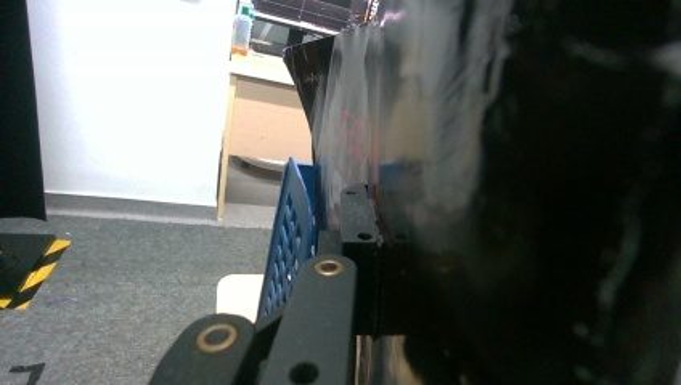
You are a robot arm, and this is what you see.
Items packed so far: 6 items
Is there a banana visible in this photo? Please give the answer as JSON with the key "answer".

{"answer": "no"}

Is distance camera to the blue file holder at [291, 233] smaller than 0.51 feet? Answer in JSON.

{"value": false}

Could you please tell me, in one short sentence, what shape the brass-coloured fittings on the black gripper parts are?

The brass-coloured fittings are round, like rings.

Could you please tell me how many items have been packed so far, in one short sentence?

So far, 6 items have been packed.

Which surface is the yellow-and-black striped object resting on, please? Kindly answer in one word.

Floor

